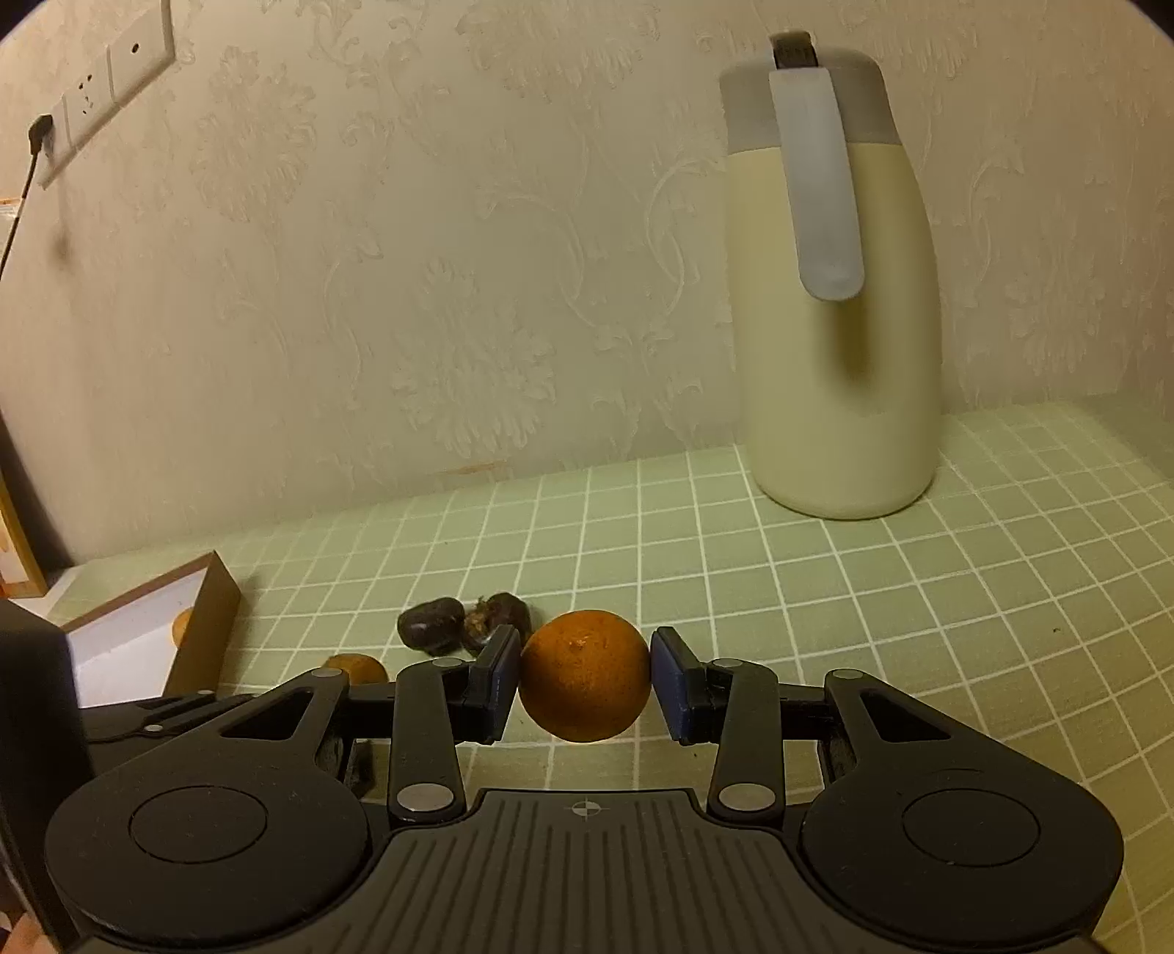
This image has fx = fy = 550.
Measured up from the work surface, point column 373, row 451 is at 1.5 inches.
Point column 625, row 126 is 9.7 inches above the work surface.
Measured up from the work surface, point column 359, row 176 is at 10.6 inches.
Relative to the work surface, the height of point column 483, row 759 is 0.0 inches.
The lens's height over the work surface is 8.1 inches.
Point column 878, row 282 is 5.7 inches above the work surface.
